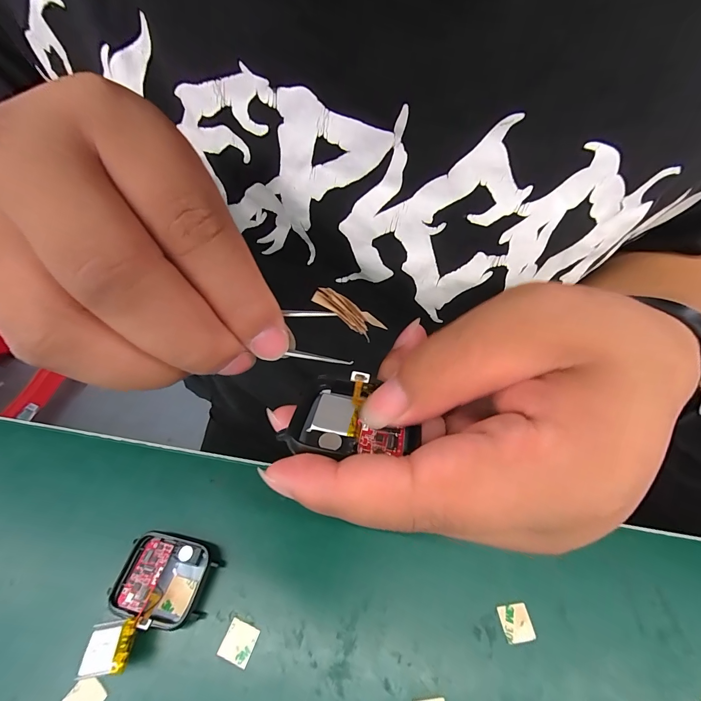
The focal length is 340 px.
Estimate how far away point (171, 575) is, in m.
0.170
